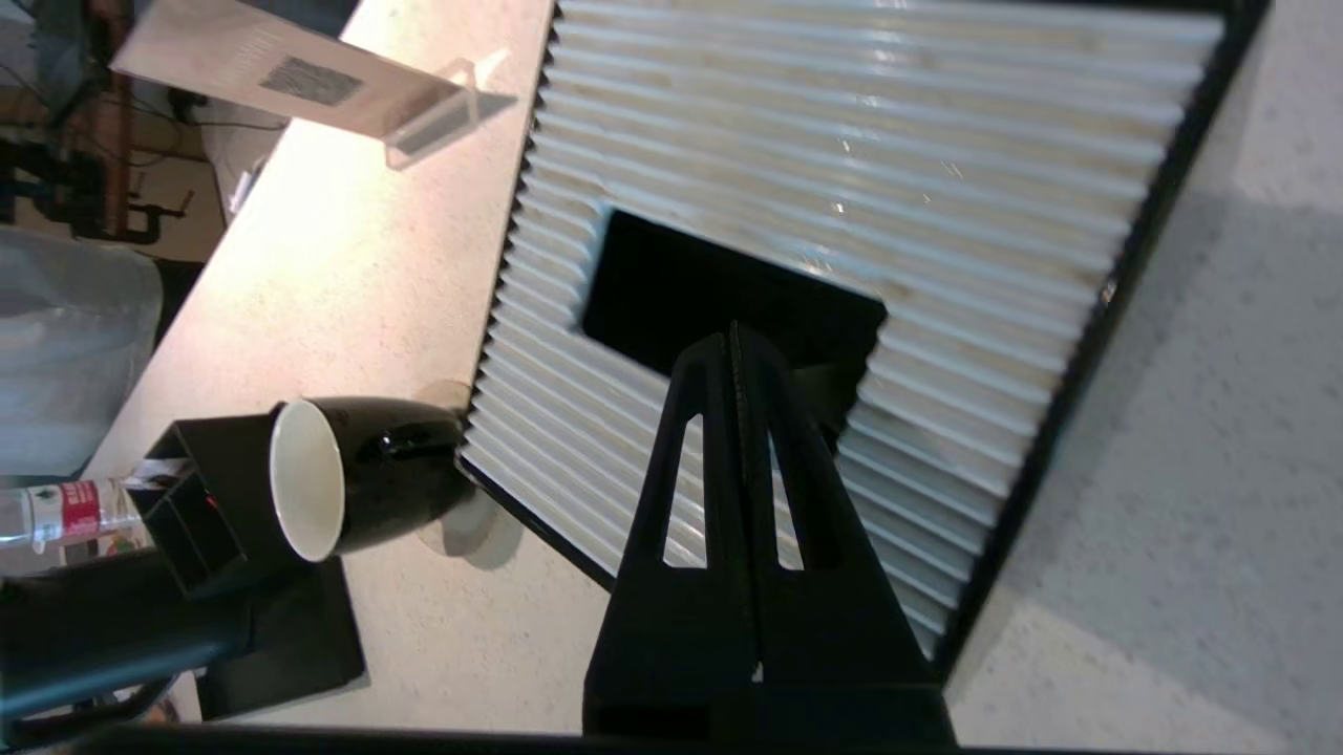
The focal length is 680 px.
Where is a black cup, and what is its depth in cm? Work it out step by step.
Pixel: (365, 478)
Edge pixels: (360, 397), (378, 543)
Apparent size = sqrt((378 - 360)^2 + (543 - 397)^2) = 147 px
Real size: about 8.2 cm
Depth = focal length * real size / apparent size = 680 * 8.2 / 147 = 37.9 cm
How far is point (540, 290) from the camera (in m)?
0.165
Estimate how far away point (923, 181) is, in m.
0.107
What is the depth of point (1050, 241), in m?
0.097
